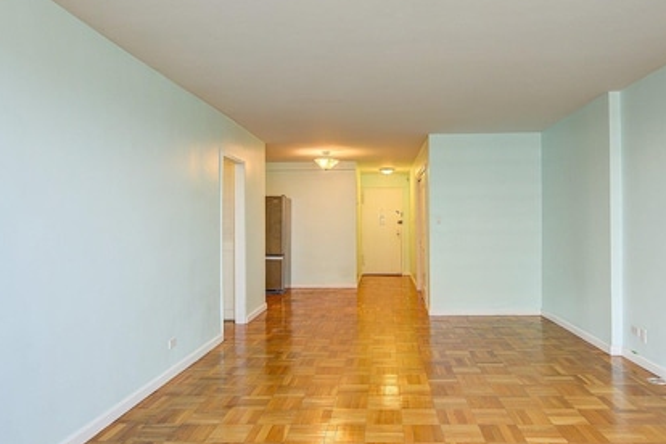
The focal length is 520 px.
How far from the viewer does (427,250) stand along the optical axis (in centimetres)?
717

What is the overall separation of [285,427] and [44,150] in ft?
6.56

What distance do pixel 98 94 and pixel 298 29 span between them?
1.25 m

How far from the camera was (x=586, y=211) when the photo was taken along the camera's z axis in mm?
5033

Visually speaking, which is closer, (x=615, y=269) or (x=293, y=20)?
(x=293, y=20)

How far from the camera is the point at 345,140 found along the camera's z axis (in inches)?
276

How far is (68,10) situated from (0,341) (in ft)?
5.59

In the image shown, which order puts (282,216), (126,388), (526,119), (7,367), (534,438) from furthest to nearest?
1. (282,216)
2. (526,119)
3. (126,388)
4. (534,438)
5. (7,367)

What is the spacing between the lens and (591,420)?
305 cm

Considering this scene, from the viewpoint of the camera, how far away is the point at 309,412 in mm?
3328

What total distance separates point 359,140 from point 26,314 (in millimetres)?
5081

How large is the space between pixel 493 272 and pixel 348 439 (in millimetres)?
4256

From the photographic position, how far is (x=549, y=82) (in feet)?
13.7

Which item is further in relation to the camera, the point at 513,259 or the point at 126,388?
the point at 513,259

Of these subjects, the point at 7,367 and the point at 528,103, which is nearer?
the point at 7,367

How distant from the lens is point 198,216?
4.79 metres

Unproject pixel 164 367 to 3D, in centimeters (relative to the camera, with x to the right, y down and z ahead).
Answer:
(-127, 111, 402)

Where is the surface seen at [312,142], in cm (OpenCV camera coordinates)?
(-27, -111, 717)

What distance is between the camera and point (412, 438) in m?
2.88

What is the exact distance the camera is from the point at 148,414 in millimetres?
3385

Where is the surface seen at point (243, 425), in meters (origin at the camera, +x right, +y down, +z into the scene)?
(-0.53, 1.22, 3.15)

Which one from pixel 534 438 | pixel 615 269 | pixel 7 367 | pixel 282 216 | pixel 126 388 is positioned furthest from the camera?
pixel 282 216

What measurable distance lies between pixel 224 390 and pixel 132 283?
1027 mm
